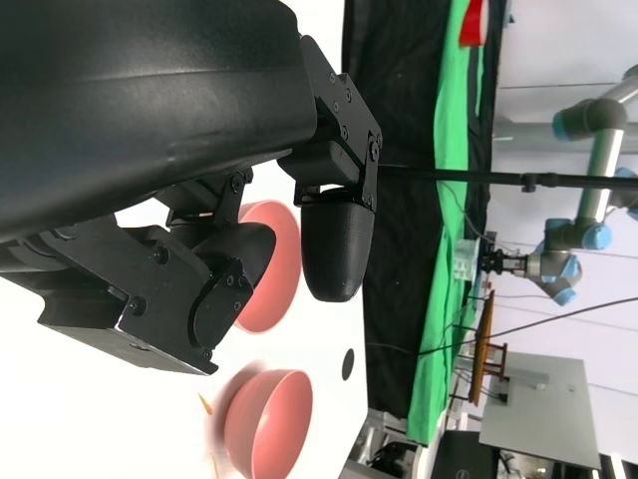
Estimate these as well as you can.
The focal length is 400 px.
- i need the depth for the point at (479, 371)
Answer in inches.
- 48.4 inches
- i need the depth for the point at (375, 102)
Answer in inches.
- 35.8 inches
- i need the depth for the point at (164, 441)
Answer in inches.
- 13.0 inches
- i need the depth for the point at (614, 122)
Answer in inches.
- 47.6 inches
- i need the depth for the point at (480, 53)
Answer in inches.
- 40.6 inches
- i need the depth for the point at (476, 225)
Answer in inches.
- 49.5 inches
